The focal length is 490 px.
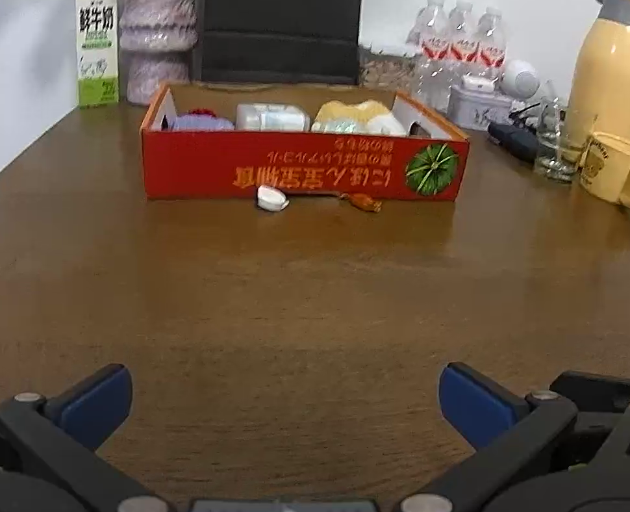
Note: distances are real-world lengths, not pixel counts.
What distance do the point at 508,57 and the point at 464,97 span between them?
197mm

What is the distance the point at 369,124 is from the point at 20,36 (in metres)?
0.715

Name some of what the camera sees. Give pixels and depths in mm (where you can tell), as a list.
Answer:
- black paper bag (284, 2): 697 mm
- red cardboard box (304, 174): 463 mm
- small white case (273, 198): 448 mm
- milk carton (97, 41): 699 mm
- yellow plush toy (356, 117)
- white packet (271, 115): 585 mm

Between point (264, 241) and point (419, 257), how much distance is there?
0.133 metres

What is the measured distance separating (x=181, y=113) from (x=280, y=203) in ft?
0.888

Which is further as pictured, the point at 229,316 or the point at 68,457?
the point at 229,316

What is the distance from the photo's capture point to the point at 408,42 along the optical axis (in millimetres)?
845

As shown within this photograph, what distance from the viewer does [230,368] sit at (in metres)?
0.275

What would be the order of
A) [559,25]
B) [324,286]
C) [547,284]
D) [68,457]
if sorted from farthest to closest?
[559,25] → [547,284] → [324,286] → [68,457]

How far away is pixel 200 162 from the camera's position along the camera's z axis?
17.20 inches

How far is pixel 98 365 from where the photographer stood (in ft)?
0.862

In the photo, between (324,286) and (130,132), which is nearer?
(324,286)

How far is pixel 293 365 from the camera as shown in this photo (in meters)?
0.283

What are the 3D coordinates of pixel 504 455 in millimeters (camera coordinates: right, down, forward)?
(33, 34, 74)

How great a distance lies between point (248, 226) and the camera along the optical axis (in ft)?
1.391

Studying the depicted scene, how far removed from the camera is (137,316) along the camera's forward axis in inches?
12.03

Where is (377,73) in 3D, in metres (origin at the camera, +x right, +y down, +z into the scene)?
(0.108, -0.310, 0.779)

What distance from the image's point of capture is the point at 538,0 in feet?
2.664
